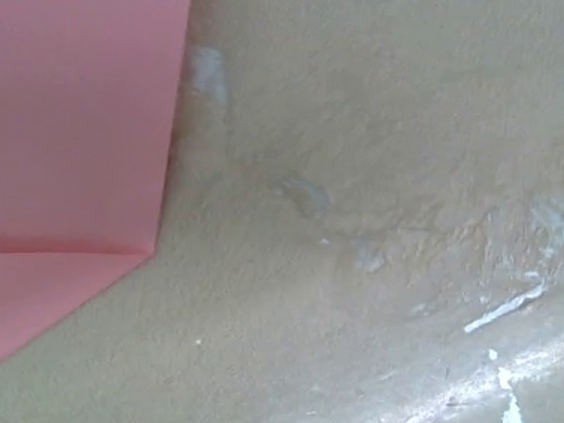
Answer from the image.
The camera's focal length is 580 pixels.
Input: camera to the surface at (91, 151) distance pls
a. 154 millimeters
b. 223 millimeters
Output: a
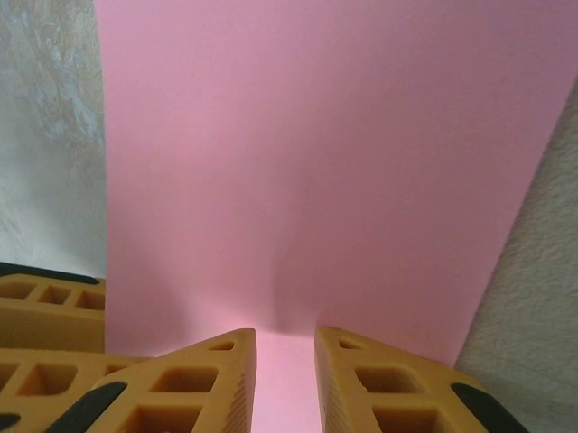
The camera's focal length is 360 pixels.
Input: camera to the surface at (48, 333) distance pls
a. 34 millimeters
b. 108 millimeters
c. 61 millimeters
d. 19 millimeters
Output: b
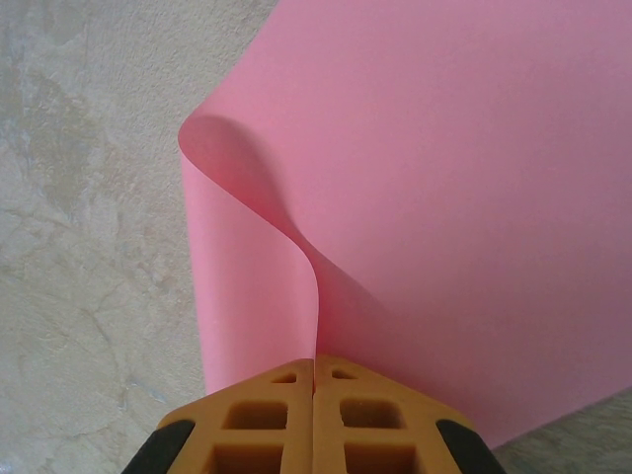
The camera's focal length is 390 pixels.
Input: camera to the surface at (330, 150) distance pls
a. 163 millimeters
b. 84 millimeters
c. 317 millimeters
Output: b
